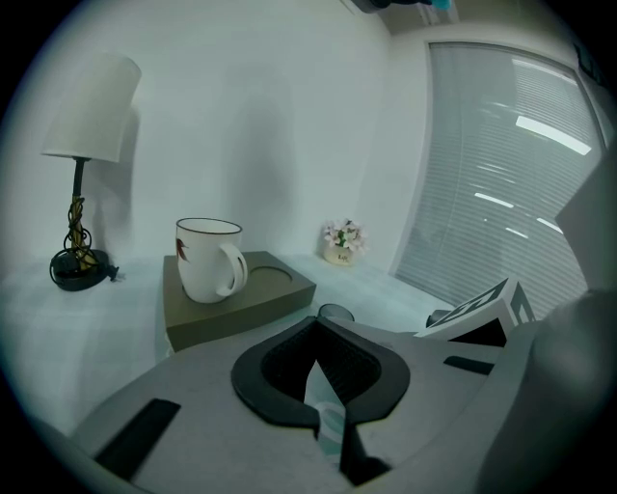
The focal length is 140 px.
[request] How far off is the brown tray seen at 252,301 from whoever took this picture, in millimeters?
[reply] 180 mm
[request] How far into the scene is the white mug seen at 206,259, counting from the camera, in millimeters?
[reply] 127 mm
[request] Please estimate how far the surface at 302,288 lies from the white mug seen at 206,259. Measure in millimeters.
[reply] 162 mm
